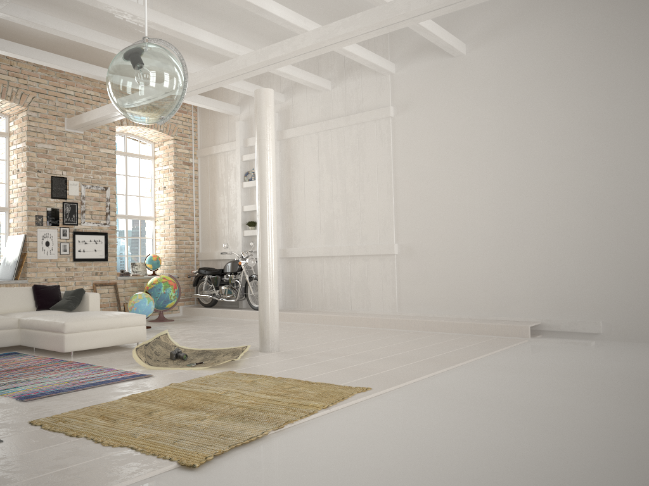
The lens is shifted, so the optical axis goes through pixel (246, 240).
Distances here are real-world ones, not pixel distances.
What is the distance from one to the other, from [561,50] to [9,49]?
7582 millimetres

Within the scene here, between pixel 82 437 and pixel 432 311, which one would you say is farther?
pixel 432 311

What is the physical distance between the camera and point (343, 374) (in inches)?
202

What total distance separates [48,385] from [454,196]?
6.33 m

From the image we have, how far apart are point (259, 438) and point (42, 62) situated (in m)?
7.08

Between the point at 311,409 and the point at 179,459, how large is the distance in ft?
4.12

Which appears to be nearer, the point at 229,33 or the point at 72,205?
the point at 229,33

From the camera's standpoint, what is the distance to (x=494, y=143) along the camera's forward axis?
8114 millimetres

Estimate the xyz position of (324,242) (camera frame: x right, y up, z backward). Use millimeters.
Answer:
(1380, -46, -10054)

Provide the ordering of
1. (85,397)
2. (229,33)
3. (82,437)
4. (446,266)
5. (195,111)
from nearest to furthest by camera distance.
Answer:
(82,437)
(85,397)
(446,266)
(229,33)
(195,111)

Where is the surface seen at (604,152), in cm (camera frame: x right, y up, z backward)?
(456, 111, -720)

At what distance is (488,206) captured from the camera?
8.16m

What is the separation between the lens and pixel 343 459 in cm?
298

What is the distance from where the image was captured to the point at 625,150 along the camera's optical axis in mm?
7042

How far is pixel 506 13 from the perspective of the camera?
317 inches

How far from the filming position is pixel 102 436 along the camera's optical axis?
3373 millimetres

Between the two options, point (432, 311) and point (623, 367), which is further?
point (432, 311)

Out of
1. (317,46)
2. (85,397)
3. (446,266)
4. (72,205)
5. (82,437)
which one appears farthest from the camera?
(72,205)

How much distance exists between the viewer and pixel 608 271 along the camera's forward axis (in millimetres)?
7135

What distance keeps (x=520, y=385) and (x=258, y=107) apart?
13.2 ft

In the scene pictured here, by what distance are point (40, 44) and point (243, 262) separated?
5.15 meters

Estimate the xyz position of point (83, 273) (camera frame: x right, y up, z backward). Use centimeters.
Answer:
(-291, -59, -1012)

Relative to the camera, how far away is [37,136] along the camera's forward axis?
378 inches
